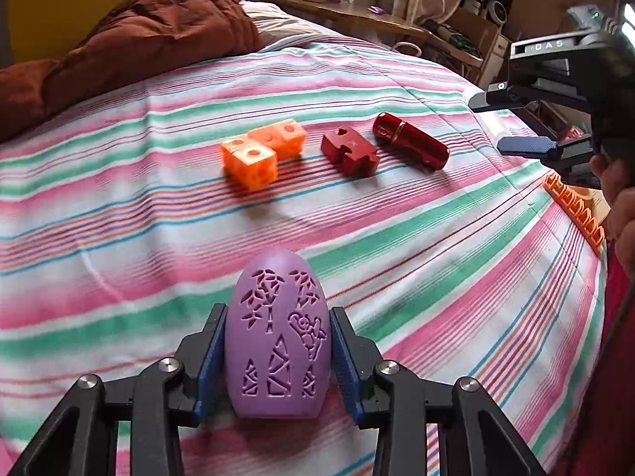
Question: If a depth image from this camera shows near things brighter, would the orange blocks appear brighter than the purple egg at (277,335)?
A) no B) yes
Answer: A) no

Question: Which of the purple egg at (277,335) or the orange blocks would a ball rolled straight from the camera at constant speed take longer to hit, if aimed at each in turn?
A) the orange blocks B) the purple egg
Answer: A) the orange blocks

